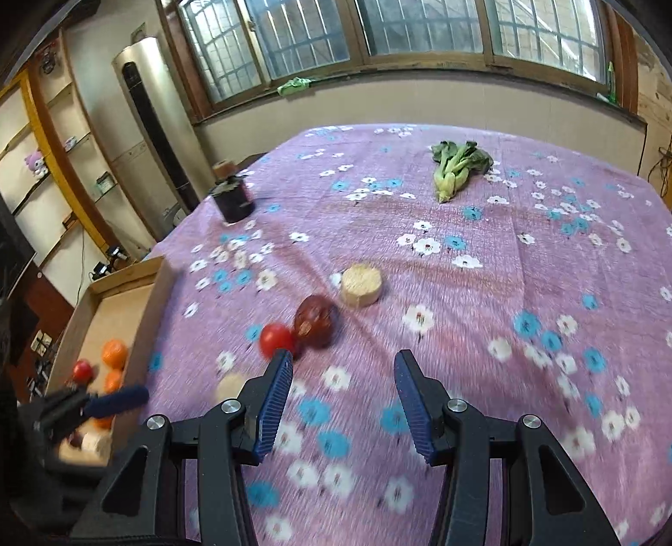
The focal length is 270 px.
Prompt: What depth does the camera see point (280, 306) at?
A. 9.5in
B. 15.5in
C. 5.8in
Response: A

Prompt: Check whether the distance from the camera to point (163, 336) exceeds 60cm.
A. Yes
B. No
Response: B

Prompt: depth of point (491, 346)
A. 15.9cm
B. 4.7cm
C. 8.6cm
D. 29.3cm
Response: A

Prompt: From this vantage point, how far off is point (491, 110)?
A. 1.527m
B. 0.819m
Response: B

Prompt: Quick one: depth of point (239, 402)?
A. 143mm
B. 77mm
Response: B

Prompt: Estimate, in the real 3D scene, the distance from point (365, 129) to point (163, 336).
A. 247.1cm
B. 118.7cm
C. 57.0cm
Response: C

